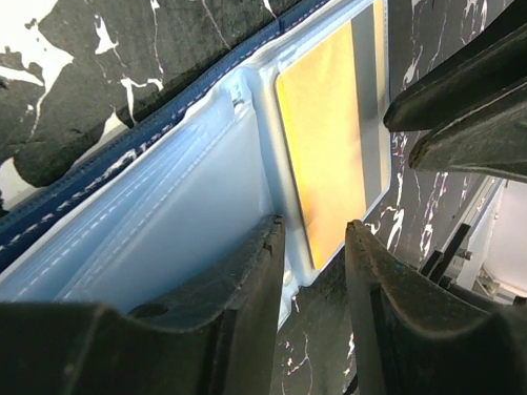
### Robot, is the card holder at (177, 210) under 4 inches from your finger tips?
Yes.

